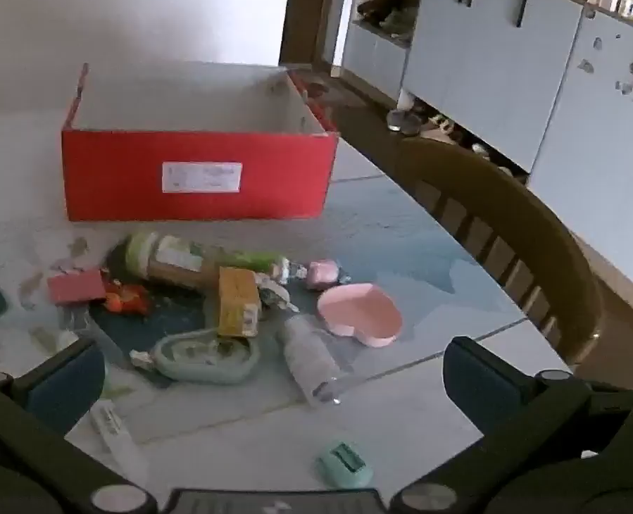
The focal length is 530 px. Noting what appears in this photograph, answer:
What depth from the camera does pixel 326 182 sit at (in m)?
0.548

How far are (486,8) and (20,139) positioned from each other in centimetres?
211.6

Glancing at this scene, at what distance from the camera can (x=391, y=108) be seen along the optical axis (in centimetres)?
288.8

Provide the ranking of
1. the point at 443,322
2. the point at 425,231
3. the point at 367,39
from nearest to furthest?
the point at 443,322
the point at 425,231
the point at 367,39

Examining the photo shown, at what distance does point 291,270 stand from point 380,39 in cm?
266.1

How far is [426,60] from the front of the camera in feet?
8.260

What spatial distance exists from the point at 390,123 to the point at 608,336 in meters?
1.576

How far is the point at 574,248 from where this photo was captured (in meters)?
0.562

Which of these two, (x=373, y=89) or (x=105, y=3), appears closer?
(x=105, y=3)

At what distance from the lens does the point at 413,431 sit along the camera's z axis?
1.219 ft

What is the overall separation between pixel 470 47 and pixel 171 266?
2230 millimetres

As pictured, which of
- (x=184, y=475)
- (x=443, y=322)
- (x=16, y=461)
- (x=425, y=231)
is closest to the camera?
(x=16, y=461)

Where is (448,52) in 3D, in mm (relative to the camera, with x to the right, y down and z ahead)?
(657, -982, 2374)

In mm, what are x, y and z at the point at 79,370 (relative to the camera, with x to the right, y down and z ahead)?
(-54, 27, 110)

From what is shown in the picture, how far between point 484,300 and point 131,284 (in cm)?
33.8

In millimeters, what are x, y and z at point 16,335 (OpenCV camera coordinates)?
(-236, 67, 367)

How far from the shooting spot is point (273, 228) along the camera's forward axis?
55.3 cm

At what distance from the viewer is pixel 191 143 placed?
1.548ft

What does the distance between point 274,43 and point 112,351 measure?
1.296m

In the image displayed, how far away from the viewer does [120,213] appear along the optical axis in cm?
50.3

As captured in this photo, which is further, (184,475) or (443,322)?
(443,322)

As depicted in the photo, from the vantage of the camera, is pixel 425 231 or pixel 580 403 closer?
pixel 580 403

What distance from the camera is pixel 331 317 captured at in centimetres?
43.2
